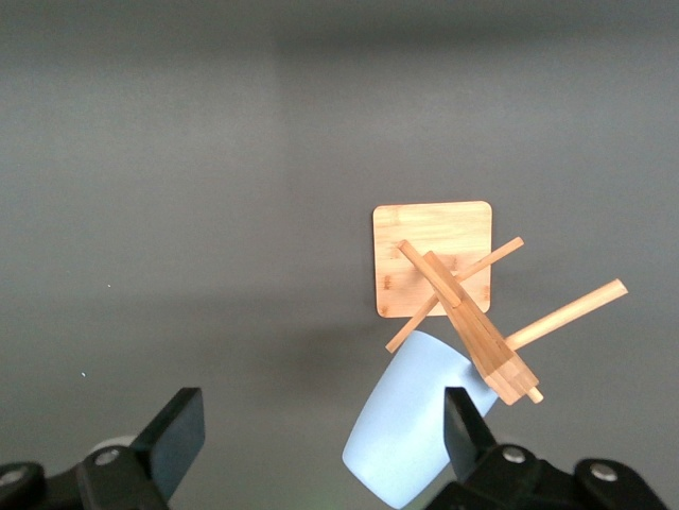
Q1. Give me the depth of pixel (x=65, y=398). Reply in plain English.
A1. The camera is 65.6 centimetres from pixel (x=65, y=398).

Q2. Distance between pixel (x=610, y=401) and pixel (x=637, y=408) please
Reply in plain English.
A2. The distance is about 4.2 centimetres.

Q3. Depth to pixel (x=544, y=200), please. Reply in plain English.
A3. The camera is 56.4 centimetres from pixel (x=544, y=200).

